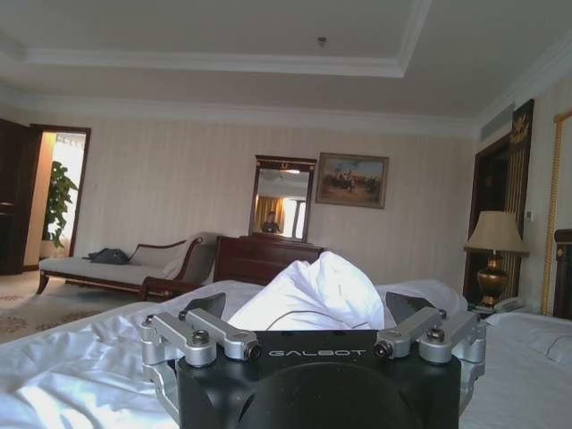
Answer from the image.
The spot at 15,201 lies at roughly 179.4 inches from the camera.
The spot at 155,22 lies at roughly 111.7 inches from the camera.
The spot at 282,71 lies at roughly 126.2 inches from the camera.
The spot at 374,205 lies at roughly 154.8 inches from the camera.
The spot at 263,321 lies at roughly 24.2 inches from the camera.
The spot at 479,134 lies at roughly 147.3 inches from the camera.
